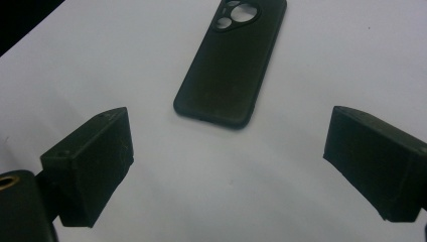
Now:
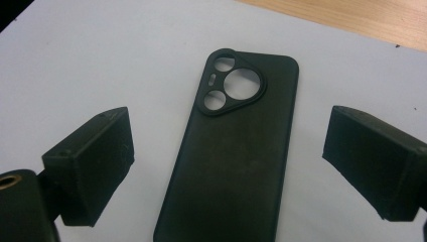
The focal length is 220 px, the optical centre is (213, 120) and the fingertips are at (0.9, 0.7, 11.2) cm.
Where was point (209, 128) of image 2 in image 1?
[218, 39]
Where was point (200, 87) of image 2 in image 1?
[215, 15]
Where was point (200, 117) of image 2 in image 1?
[213, 33]
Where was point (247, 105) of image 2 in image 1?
[245, 25]
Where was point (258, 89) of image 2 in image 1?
[255, 16]
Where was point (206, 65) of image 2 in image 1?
[221, 3]
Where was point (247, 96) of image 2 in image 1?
[246, 19]
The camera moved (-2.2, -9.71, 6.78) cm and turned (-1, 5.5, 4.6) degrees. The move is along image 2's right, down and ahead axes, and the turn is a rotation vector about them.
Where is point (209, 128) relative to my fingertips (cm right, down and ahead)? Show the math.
Match in image 1: (218, 39)
Lens distortion: small
Corrected for the turn = (218, 39) rotated by (1, -5.5, -4.6) degrees = (190, 35)
Disparity in y = 35 - 128 = -93 px
Pixels from centre = 35 - 120 = -85 px
Depth = (focal length × move down - pixels from centre × move ahead) / disparity = (220 × (-9.71) - (-85) × 6.78) / (-93) = (-2136.2 - (-576.3)) / (-93) = -1559.9 / (-93) = 16.8 cm
Right of the camera = (x - centre x) × depth / focal length = (209 - 213) × 16.8 / 220 = -0.3 cm
Down from the camera = (y - centre y) × depth / focal length = (128 - 120) × 16.8 / 220 = 0.6 cm
Offset = (right, down, depth) - fingertips = (-0.3, 0.6, 16.8) - (0.9, 0.7, 11.2) = (-1.2, -0.1, 5.6) cm
Between the fingers? no
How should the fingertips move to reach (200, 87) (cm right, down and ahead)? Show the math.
Match in image 1: (215, 15)
Lens distortion: small
Corrected for the turn = (215, 15) rotated by (1, -5.5, -4.6) degrees = (185, 11)
Disparity in y = 11 - 87 = -76 px
Pixels from centre = 11 - 120 = -109 px
Depth = (focal length × move down - pixels from centre × move ahead) / disparity = (220 × (-9.71) - (-109) × 6.78) / (-76) = (-2136.2 - (-739.02)) / (-76) = -1397.18 / (-76) = 18.4 cm
Right of the camera = (x - centre x) × depth / focal length = (200 - 213) × 18.4 / 220 = -1.1 cm
Down from the camera = (y - centre y) × depth / focal length = (87 - 120) × 18.4 / 220 = -2.8 cm
Offset = (right, down, depth) - fingertips = (-1.1, -2.8, 18.4) - (0.9, 0.7, 11.2) = (-2.0, -3.5, 7.2) cm
Between the fingers? no
